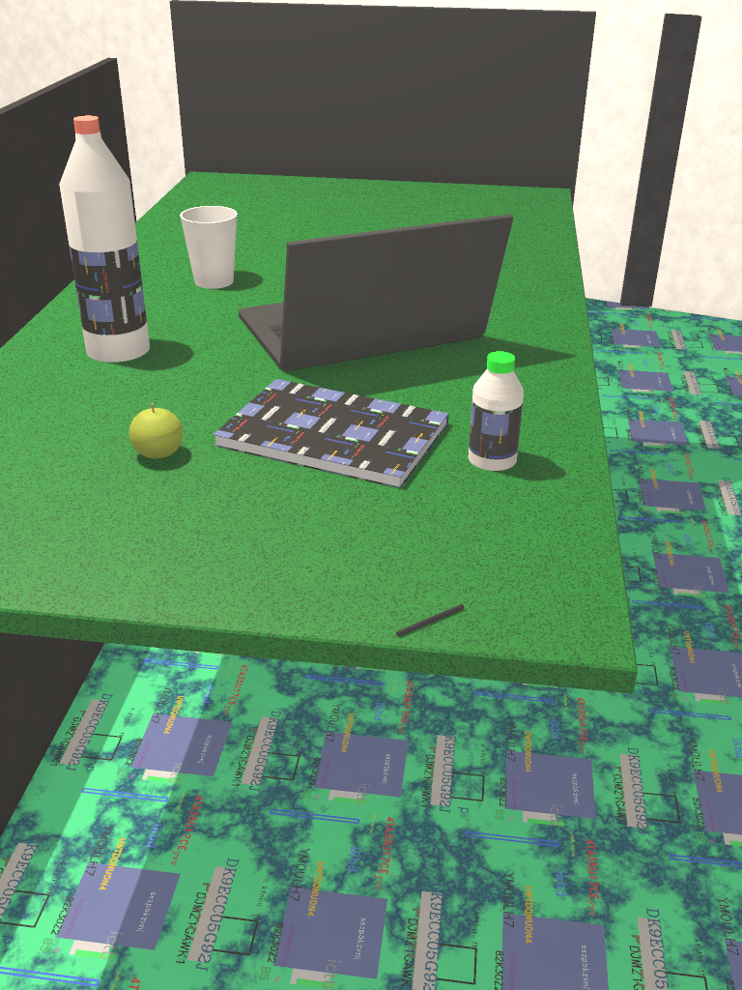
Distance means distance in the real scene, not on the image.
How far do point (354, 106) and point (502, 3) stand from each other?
1976 mm

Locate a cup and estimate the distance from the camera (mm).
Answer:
[211,244], 1542 mm

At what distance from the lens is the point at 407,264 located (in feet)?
4.21

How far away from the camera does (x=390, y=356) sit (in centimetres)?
138.1

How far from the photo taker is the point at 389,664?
88.3 centimetres

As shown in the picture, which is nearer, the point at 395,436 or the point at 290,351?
the point at 395,436

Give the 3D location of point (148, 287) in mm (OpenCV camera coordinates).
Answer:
(-360, -335, 1592)

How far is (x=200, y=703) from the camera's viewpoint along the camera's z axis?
6.982 feet

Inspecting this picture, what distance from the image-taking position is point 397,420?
1.19 meters

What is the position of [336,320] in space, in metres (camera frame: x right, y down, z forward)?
(-0.045, -0.231, 1.306)

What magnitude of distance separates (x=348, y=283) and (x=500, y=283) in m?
0.44

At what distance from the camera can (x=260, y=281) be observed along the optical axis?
161.9cm

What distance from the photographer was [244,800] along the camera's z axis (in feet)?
6.27

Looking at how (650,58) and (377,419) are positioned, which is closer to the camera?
(377,419)

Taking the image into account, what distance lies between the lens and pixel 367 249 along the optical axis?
124.0 cm

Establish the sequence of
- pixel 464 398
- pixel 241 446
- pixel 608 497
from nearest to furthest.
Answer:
pixel 608 497 < pixel 241 446 < pixel 464 398

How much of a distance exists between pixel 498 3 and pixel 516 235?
7.542 ft

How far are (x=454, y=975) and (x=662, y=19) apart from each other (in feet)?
10.65

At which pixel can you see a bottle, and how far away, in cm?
(496,415), 108.6 cm
